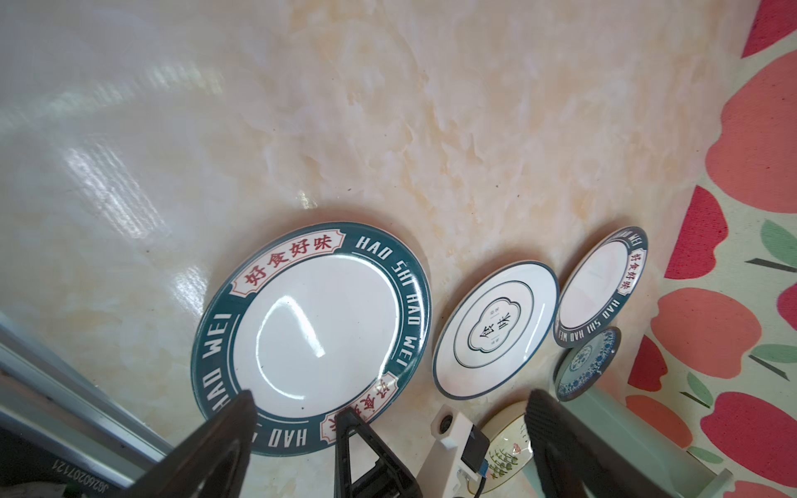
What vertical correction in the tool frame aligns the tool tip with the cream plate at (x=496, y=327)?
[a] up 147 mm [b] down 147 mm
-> b
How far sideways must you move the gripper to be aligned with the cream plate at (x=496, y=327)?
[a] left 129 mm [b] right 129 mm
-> b
